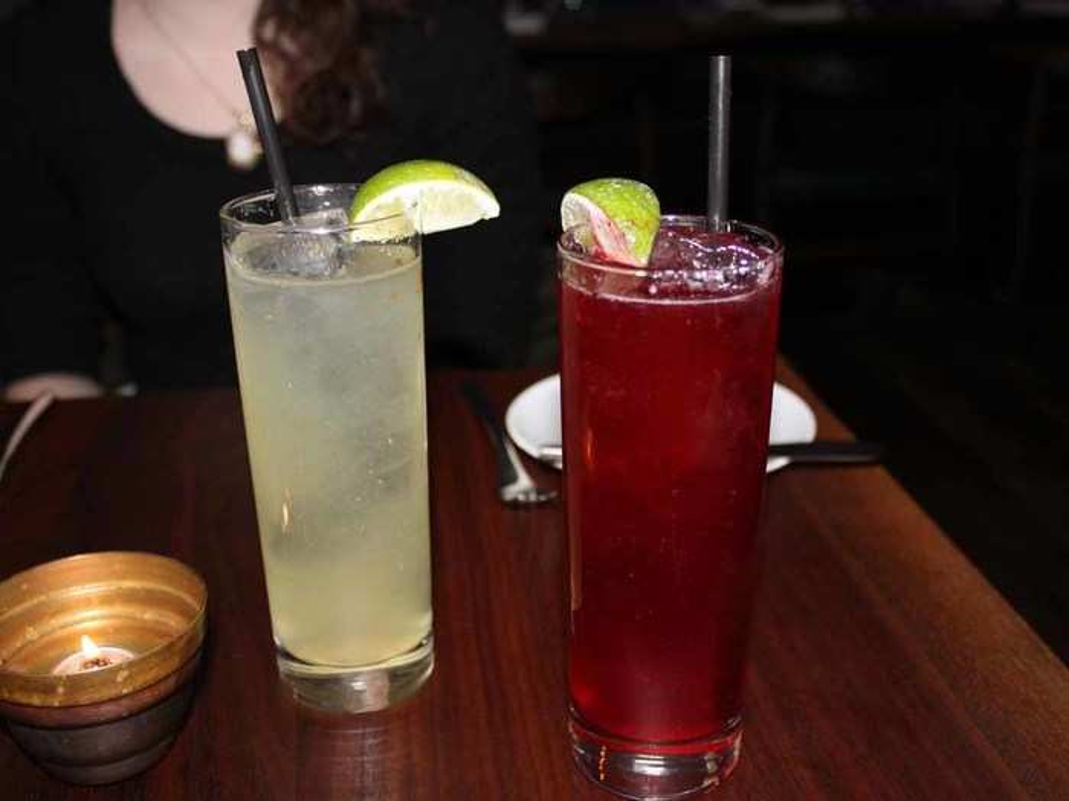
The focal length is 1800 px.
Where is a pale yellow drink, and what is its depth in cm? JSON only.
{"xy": [335, 441], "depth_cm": 57.0}
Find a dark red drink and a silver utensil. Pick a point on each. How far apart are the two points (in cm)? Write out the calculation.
Dark red drink: at (666, 484), depth ≈ 53.8 cm
Silver utensil: at (779, 449), depth ≈ 72.4 cm
Offset across the image ≈ 5.9 cm
Depth offset = 72.4 − 53.8 = 18.6 cm
Straight-line distance = √(offset across the image² + depth offset²) = √(5.9² + 18.6²) = 19.5 cm
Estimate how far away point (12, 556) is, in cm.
68.4
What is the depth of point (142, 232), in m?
1.04
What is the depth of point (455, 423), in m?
0.79
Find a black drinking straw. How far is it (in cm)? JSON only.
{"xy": [268, 131], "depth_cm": 55.9}
